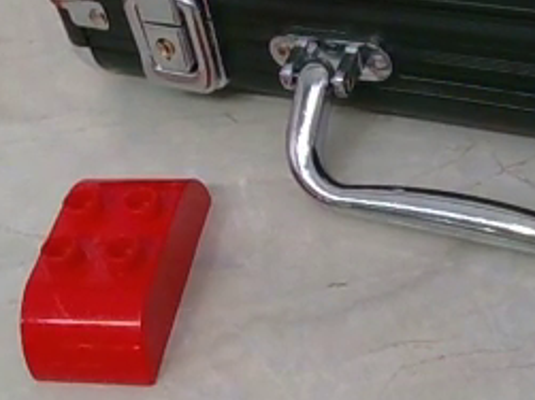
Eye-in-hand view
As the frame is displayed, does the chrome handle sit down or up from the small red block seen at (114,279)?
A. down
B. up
B.
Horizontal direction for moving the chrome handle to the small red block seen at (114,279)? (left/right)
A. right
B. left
B.
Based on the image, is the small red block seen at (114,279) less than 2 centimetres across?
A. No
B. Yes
A.
